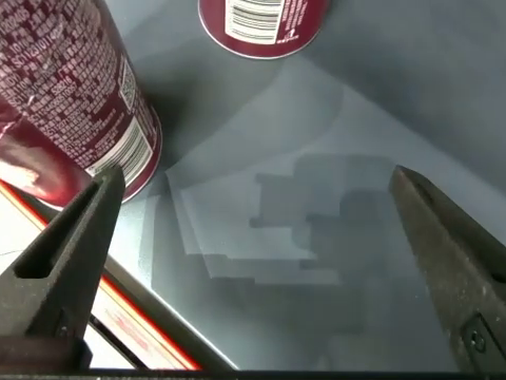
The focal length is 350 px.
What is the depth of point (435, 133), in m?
0.176
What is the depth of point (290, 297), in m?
0.154
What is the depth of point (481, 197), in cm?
16.7
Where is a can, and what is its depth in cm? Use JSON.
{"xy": [264, 30], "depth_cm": 16.1}
